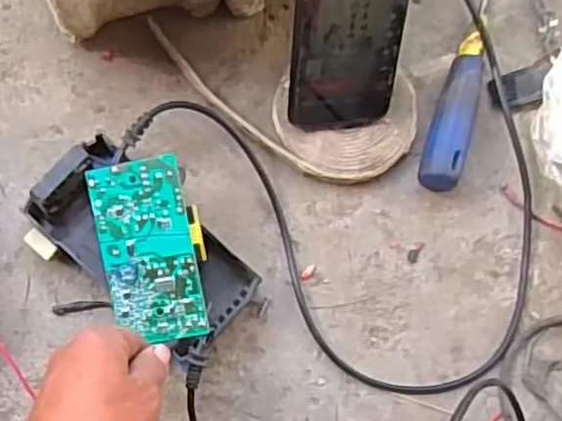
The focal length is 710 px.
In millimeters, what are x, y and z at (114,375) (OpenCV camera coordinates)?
(-94, 93, 383)

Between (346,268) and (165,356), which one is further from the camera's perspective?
(346,268)

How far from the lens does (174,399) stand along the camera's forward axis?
1.701 feet

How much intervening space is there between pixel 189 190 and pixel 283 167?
77 millimetres

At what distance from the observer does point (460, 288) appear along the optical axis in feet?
1.94

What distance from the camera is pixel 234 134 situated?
57.4 centimetres

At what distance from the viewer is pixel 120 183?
494 millimetres

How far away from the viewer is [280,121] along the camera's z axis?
578 mm

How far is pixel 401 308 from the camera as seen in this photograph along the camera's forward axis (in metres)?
0.58

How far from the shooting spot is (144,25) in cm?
57.6

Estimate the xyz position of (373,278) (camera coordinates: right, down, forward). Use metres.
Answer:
(0.072, 0.056, 0.578)

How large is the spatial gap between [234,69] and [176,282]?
0.629 ft

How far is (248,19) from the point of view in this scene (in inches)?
23.59

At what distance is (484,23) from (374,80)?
12.2 cm

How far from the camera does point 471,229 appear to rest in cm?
60.3

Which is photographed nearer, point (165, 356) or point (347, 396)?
point (165, 356)

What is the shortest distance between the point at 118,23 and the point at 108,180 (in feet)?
0.49

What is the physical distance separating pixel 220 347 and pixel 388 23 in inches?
10.35

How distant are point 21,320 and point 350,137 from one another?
0.29m

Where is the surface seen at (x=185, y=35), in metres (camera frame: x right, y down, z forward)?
(-0.079, -0.138, 0.586)
